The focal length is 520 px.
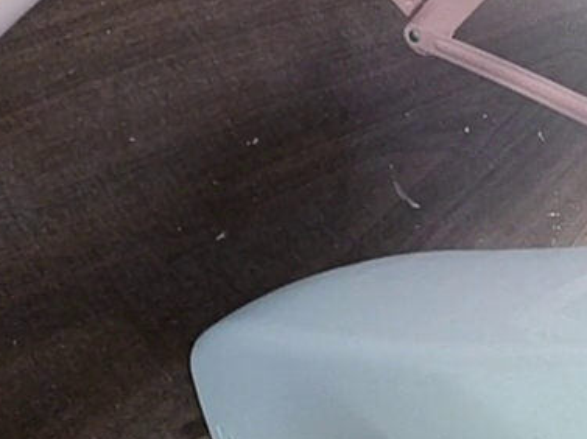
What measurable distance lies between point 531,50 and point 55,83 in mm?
321

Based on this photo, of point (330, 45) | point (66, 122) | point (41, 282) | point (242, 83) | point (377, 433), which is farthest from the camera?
point (330, 45)

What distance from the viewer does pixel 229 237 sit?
21.4 centimetres

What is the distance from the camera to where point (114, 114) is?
0.700 feet

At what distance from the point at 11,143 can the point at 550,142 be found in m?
0.31

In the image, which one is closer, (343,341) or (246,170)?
(343,341)

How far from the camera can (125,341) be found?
18.5 centimetres

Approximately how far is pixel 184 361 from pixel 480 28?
0.29 metres

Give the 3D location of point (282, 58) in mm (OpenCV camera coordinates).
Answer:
(-5, -82, 257)

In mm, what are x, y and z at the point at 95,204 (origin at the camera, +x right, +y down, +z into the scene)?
(-78, -6, 198)

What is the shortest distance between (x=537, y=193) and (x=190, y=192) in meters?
0.21

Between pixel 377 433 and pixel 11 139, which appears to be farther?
pixel 11 139

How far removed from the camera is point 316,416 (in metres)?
0.12

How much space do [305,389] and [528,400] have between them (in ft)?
0.20

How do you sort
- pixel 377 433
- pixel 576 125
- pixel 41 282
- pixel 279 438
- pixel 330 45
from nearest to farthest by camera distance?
pixel 377 433, pixel 279 438, pixel 41 282, pixel 330 45, pixel 576 125

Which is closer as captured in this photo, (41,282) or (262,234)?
(41,282)

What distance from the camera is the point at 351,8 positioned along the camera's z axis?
289mm

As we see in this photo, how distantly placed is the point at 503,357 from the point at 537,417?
0.037 feet

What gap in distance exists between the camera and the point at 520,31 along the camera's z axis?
35.3cm

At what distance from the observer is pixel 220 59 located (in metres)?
0.24

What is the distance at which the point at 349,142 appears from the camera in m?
0.25

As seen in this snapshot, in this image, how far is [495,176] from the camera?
285mm

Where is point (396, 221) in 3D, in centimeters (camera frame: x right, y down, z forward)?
(4.9, 0.1, 24.7)
